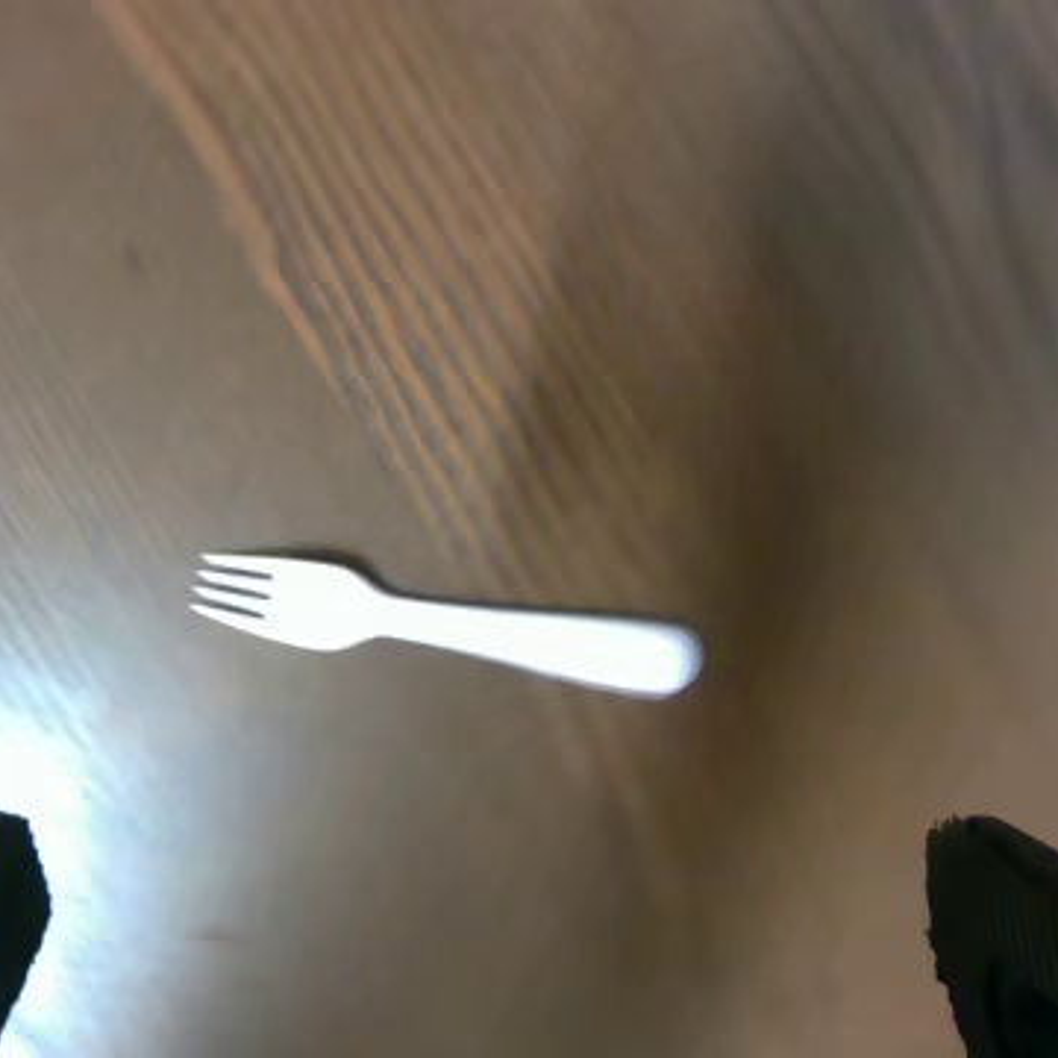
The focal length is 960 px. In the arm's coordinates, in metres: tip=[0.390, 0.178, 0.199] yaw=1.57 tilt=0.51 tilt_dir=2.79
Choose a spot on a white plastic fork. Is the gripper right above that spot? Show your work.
White plastic fork: pixel (307, 603)
Spot straight below the gripper: (342, 650)
Gap right in the picture ~ -0.011 m
Gap up in the picture ~ 0.015 m
Picture right, in the arm's axes = (cos(yaw), sin(yaw)) = (cos(1.57), sin(1.57)) = (0.001, 1.000)
Picture up, in the arm's axes = (-sin(yaw), cos(yaw)) = (-1.000, 0.001)
Move = gap right * picture right + gap up * picture up = -0.011 * (0.001, 1.000) + 0.015 * (-1.000, 0.001) = (-0.015, -0.011) m
New position = tip + move = (0.390, 0.178) + (-0.015, -0.011) = (0.375, 0.167) m
Distance to move = sqrt((-0.015)**2 + (-0.011)**2) = 0.019 m
Lined up (within 0.02 m)? 0.019 < 0.02, so yes
